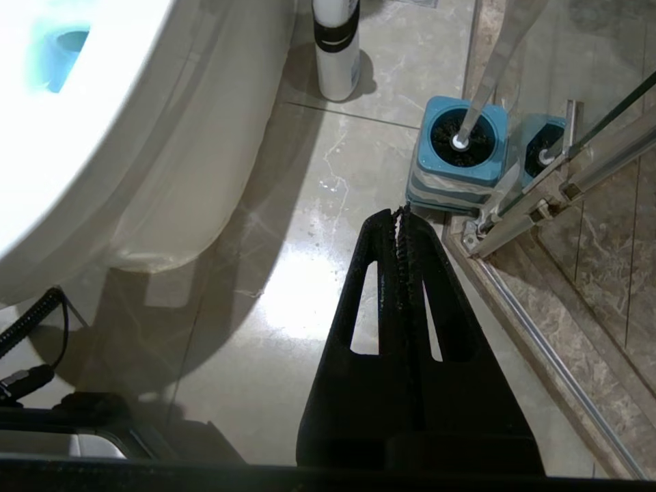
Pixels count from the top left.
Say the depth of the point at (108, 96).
Looks like 288 mm.
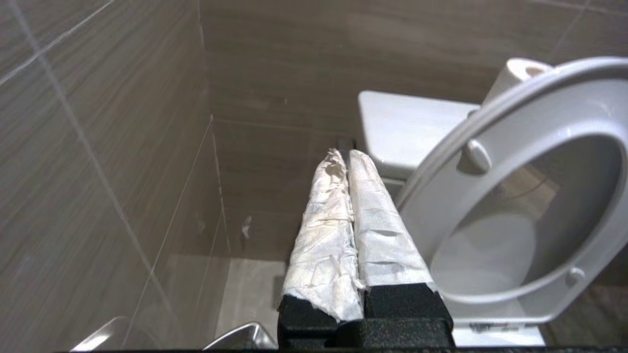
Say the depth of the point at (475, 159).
Looks like 351 mm.
